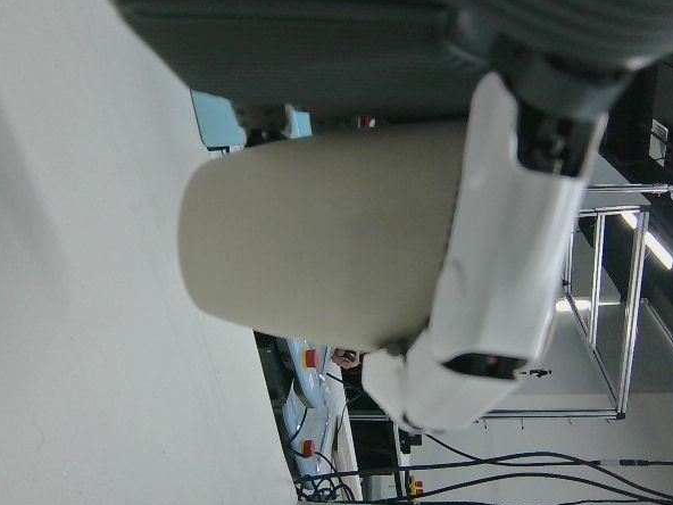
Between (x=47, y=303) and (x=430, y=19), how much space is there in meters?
0.32

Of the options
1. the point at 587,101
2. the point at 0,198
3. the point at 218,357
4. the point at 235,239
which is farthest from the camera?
the point at 218,357

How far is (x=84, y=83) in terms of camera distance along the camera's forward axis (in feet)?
1.20

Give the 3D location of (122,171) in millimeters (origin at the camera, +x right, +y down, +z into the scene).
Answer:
(-165, -63, 404)

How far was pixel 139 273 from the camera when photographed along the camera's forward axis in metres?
0.42

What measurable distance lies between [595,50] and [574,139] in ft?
0.05

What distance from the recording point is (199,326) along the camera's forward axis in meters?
0.51

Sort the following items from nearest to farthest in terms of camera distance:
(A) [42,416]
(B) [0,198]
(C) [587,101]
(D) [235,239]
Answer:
(C) [587,101] < (D) [235,239] < (B) [0,198] < (A) [42,416]

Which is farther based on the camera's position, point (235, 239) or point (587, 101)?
point (235, 239)

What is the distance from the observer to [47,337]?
31.9cm

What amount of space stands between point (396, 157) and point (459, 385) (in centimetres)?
4.9

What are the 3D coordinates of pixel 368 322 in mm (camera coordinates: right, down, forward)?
(7, 15, 114)

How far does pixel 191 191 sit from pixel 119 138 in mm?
305

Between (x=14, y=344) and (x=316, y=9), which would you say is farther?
(x=14, y=344)

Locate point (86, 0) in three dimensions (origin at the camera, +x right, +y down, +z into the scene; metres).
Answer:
(-0.178, -0.180, 0.374)

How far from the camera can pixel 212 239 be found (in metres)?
0.13

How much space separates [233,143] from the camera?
1.783 feet

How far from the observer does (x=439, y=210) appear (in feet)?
0.35

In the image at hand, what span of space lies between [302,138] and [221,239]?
3.2 centimetres

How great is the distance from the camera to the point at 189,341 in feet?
1.61

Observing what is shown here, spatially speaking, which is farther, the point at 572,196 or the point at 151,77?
the point at 151,77

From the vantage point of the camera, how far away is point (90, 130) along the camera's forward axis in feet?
1.21
